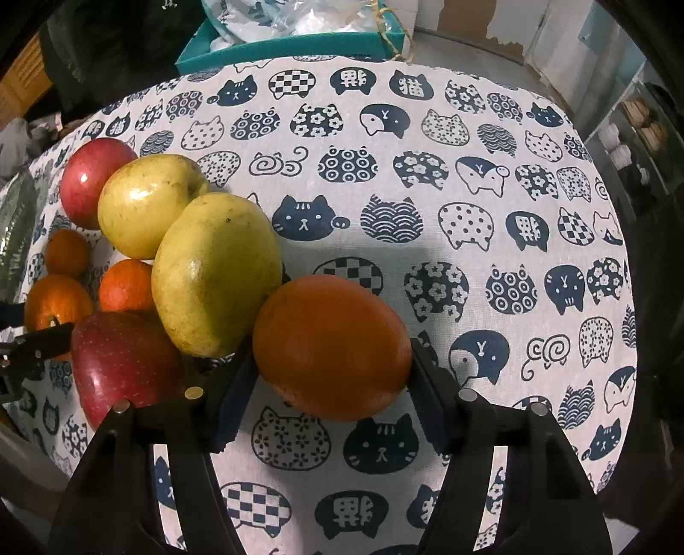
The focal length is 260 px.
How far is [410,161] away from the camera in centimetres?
17.3

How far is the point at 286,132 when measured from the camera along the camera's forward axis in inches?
7.11

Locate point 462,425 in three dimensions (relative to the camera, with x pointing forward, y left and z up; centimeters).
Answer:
(6.2, -3.9, -4.5)

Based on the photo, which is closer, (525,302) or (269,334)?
(269,334)

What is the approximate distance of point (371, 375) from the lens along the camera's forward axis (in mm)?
87

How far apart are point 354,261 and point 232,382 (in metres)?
0.099

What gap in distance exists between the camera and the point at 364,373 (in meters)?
0.086

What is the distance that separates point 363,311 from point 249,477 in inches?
4.38

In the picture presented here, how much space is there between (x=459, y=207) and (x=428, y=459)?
160 mm

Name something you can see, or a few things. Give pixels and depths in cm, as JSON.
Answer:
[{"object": "cat-print cloth", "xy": [470, 255], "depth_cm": 15.2}]

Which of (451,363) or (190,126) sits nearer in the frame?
(451,363)

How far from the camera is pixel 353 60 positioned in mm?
179

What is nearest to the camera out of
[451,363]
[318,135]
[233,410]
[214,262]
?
[233,410]

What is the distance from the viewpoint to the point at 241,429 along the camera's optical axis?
0.121 metres

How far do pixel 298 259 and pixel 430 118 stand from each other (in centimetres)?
15.8

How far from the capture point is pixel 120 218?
0.104 meters

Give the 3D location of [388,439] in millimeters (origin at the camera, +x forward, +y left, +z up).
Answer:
(119, -31, -87)

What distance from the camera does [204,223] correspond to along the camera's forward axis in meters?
0.099
